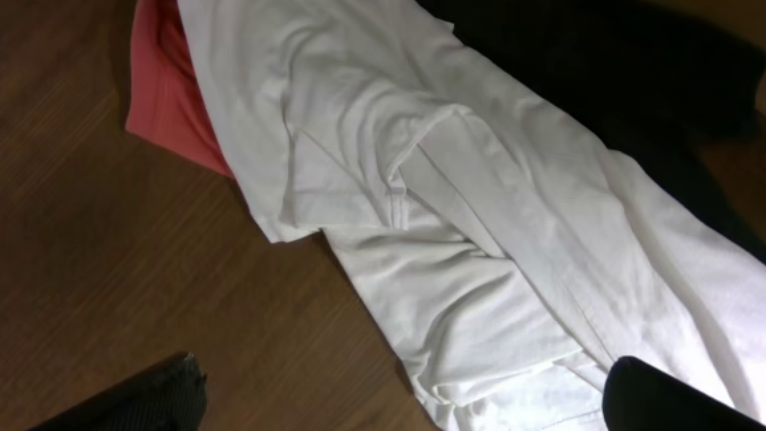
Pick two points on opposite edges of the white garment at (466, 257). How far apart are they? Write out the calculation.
Actual size ~ 19.9 cm
Edge pixels: (394, 350), (574, 121)
Size in the image = sqrt((574 - 394)**2 + (350 - 121)**2) = 291 px
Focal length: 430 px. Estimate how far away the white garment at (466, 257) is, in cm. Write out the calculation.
Depth = focal length * actual size / size in the image = 430 * 19.9 / 291 = 29.4 cm
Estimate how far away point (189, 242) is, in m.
0.293
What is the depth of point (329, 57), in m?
0.282
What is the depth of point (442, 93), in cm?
29.2
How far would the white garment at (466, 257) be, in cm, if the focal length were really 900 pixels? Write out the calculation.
Depth = focal length * actual size / size in the image = 900 * 19.9 / 291 = 61.5 cm
